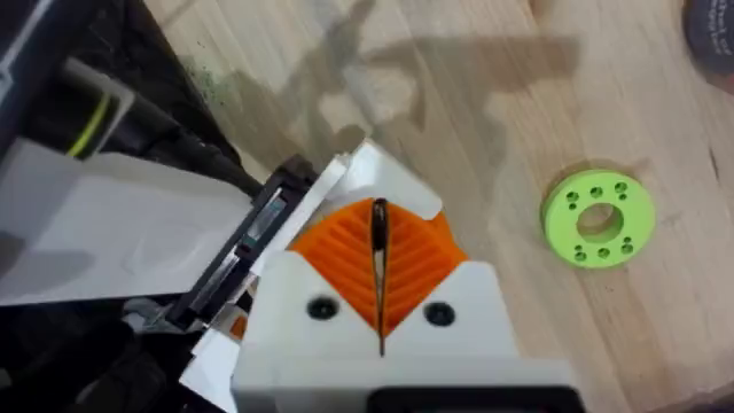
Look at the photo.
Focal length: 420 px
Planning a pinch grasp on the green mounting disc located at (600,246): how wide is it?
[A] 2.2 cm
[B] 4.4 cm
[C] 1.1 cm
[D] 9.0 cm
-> [D] 9.0 cm
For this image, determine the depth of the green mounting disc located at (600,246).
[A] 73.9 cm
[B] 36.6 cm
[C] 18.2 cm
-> [B] 36.6 cm
